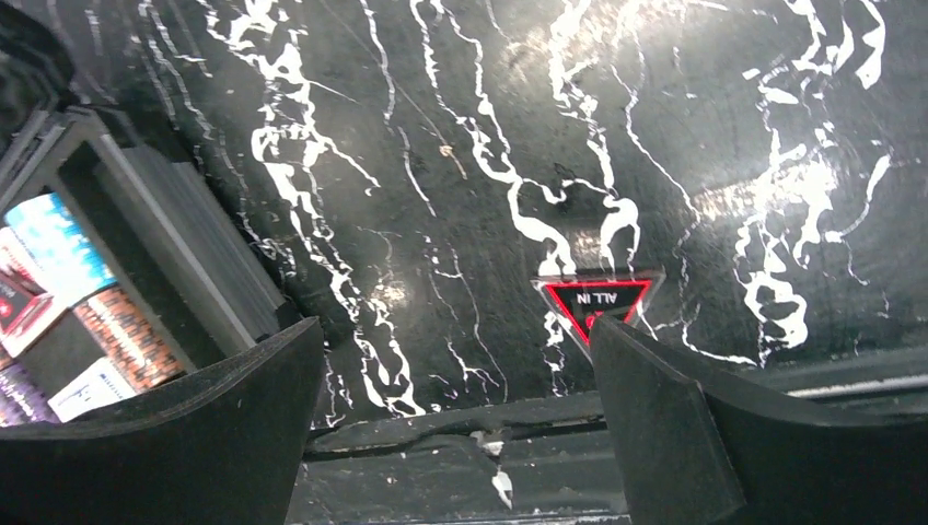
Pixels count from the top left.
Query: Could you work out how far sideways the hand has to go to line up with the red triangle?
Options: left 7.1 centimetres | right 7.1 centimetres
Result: right 7.1 centimetres
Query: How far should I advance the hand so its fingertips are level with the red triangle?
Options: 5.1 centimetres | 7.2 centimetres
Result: 7.2 centimetres
